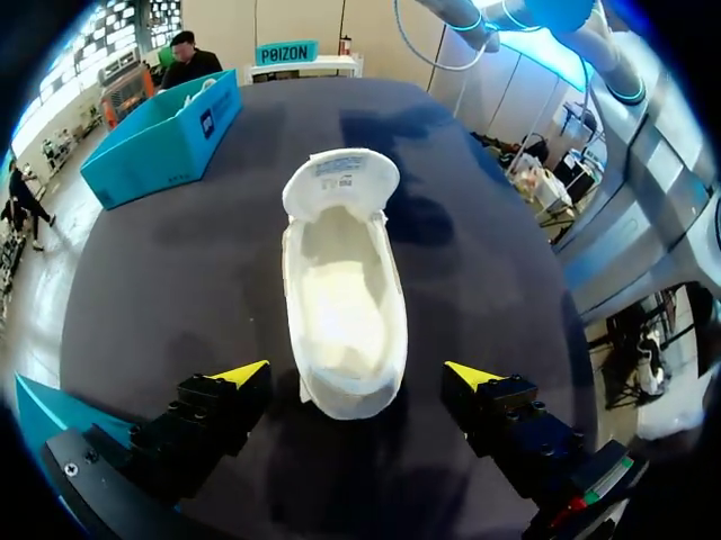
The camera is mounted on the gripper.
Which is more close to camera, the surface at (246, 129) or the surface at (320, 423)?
The surface at (320, 423) is closer to the camera.
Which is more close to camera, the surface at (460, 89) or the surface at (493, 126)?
The surface at (460, 89) is closer to the camera.
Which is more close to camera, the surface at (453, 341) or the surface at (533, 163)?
The surface at (453, 341) is closer to the camera.
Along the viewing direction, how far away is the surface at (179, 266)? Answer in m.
0.258 metres.
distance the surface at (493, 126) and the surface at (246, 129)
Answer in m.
~2.550 metres
